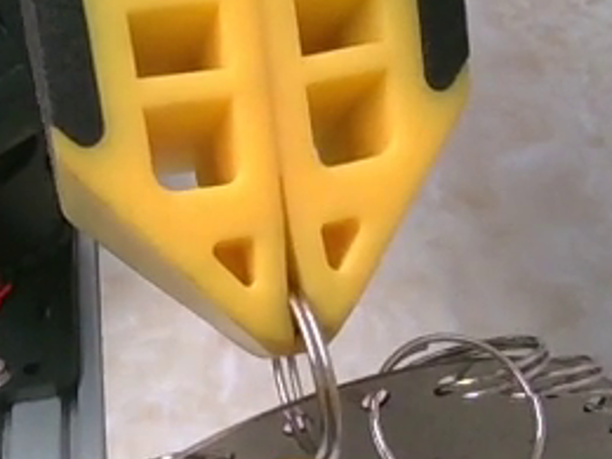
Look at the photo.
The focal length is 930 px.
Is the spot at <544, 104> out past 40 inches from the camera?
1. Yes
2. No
2.
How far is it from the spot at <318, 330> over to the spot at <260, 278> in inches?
0.4 inches
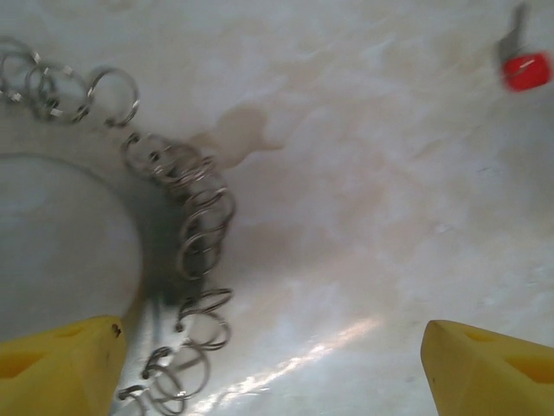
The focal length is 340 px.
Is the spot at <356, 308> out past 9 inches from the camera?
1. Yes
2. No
2.
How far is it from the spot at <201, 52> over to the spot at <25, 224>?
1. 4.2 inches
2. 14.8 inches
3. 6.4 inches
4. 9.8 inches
1.
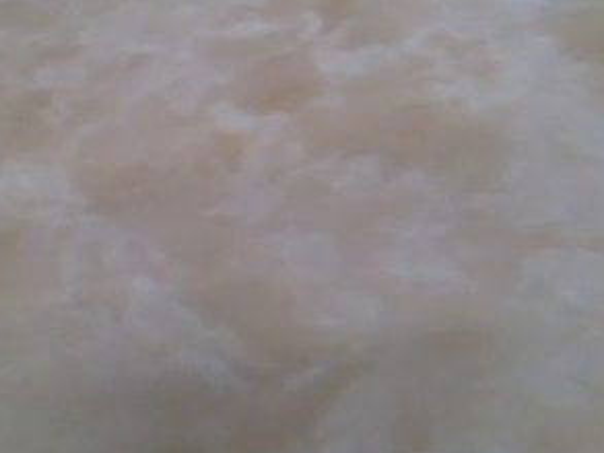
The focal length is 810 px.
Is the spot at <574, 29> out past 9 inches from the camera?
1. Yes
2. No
1.
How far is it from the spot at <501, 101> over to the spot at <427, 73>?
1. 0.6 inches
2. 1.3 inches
2.
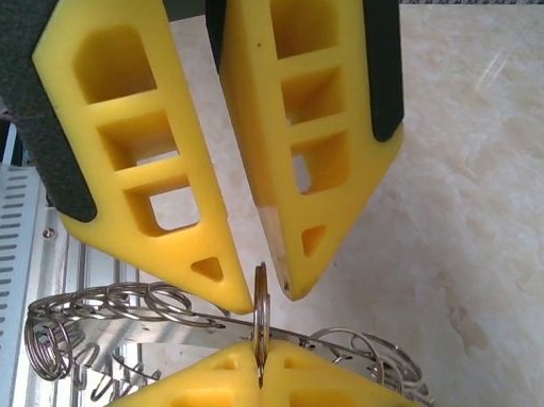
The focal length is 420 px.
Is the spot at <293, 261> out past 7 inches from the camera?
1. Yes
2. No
2.
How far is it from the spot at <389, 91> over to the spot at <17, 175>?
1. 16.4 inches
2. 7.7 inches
1.
